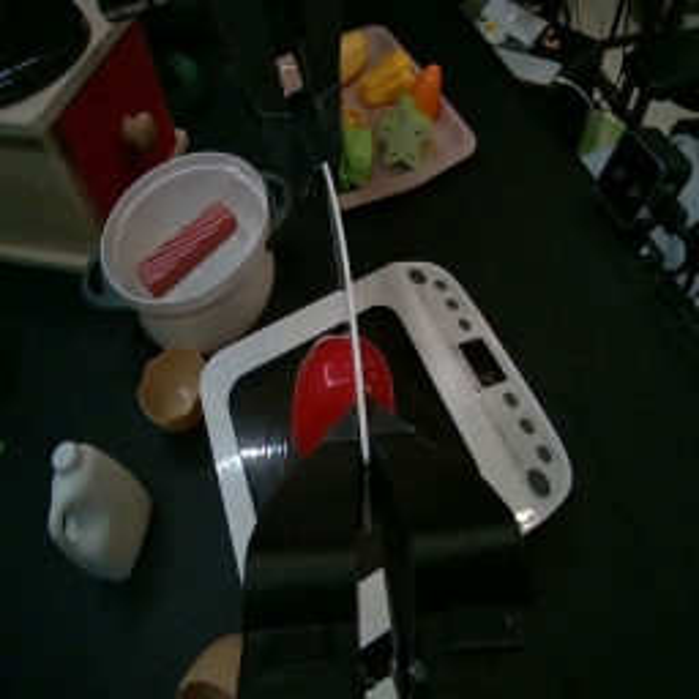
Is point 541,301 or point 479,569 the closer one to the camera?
point 479,569

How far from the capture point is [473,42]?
43.0 centimetres

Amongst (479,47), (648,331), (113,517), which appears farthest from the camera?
(479,47)

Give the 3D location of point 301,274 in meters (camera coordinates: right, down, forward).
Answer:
(-0.034, -0.042, 0.304)

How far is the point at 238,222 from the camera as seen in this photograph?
29.3cm

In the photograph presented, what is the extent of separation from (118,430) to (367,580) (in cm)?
16.7

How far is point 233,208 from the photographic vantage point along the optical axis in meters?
0.294

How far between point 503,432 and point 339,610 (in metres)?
0.162

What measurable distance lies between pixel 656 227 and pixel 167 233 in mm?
333

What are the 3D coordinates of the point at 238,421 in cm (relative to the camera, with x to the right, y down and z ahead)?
(-5.9, 2.8, 22.8)

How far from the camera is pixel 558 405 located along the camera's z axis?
0.244m

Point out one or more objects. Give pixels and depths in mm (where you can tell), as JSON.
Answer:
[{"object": "apple", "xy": [342, 389]}, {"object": "small white bottle", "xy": [96, 514], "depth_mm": 195}, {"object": "white pot", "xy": [219, 309], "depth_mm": 252}, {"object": "small display", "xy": [481, 361], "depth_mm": 233}]

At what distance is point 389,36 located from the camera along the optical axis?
434 millimetres

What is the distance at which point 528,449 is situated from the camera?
0.691 feet

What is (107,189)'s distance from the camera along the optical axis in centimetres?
30.3

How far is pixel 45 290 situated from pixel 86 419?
107mm

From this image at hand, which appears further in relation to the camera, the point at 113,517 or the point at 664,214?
the point at 664,214

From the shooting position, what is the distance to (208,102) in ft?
1.374
